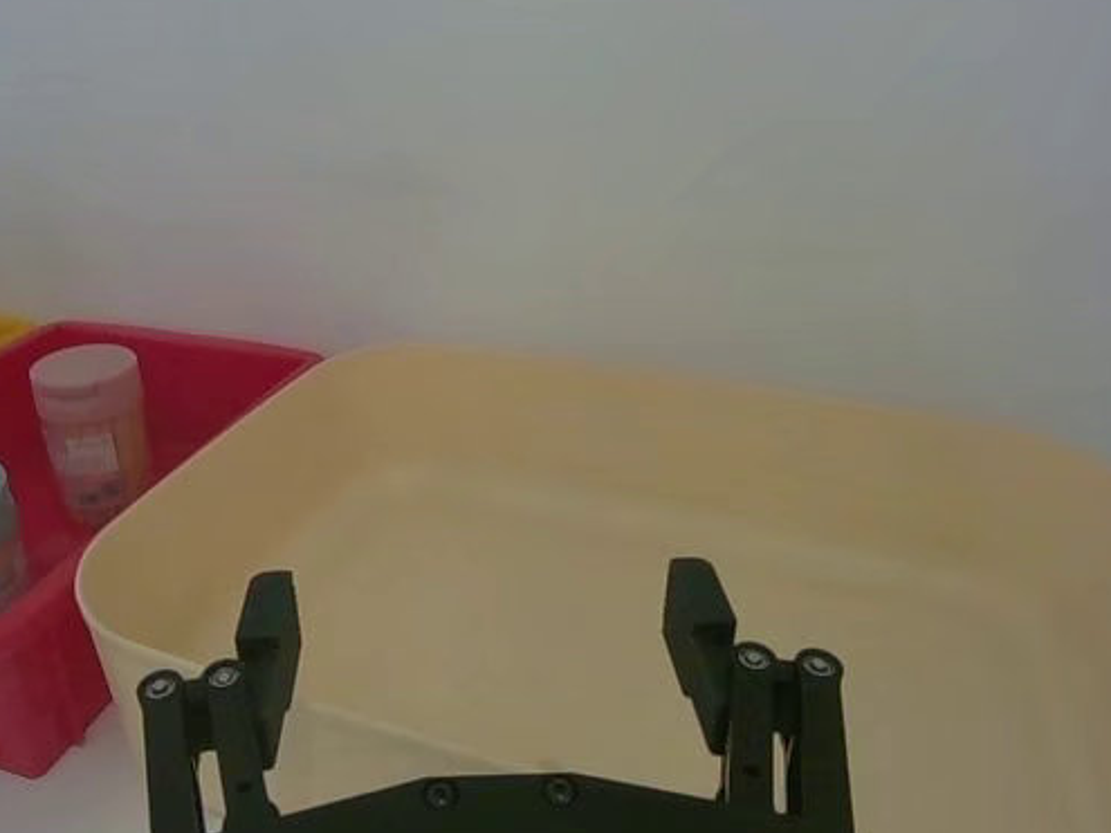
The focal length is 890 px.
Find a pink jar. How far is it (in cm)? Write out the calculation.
Location: (86, 385)
Edges: (48, 442), (143, 425)
Span in the image = √((143 − 48)² + (442 − 425)²) = 97 px
Real span ≈ 4.3 cm
Depth = focal length × real span / span in the image = 890 × 4.3 / 97 = 39.5 cm
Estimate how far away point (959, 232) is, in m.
0.377
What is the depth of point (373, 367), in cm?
45.5
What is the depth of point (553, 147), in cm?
41.4
